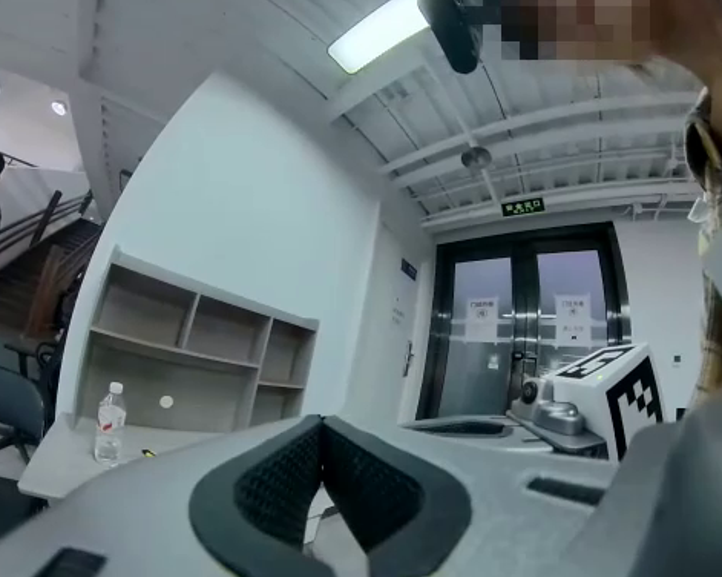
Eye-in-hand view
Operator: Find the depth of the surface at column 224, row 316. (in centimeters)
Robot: Approx. 86.0 cm
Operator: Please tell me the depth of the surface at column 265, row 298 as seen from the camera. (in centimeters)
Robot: Approx. 102.9 cm
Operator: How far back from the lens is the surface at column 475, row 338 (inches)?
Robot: Approx. 90.5 in
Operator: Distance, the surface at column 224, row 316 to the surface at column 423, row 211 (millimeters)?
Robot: Approx. 2402 mm
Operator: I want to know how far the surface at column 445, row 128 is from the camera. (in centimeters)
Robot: Approx. 165.5 cm
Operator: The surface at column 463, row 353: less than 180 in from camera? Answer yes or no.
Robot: Yes
